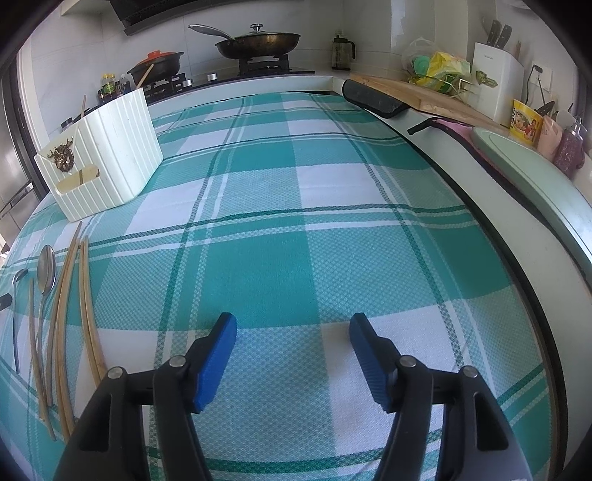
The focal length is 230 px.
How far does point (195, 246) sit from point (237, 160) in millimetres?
136

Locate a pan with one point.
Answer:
(259,41)

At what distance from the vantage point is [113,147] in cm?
16.9

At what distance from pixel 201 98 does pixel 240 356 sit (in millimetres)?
663

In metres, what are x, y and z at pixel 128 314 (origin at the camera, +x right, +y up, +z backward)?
(-0.116, -0.042, -0.128)

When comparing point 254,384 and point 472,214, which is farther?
point 472,214

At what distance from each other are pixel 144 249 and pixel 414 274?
0.213m

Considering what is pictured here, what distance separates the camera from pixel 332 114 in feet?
1.214

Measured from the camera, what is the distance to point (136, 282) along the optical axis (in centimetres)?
14.6

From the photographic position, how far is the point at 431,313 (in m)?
0.119

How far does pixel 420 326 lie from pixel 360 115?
0.414 meters

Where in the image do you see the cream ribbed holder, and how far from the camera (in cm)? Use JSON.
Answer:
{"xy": [107, 163], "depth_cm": 17.3}

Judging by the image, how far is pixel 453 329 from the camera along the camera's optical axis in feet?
0.360

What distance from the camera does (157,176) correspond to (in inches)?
9.93

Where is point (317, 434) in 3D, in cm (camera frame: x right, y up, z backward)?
(1.2, -8.6, -8.4)

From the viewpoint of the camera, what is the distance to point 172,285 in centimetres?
14.3

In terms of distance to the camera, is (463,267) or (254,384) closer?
(254,384)

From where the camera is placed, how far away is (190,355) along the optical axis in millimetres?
77

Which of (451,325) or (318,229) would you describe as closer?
(451,325)
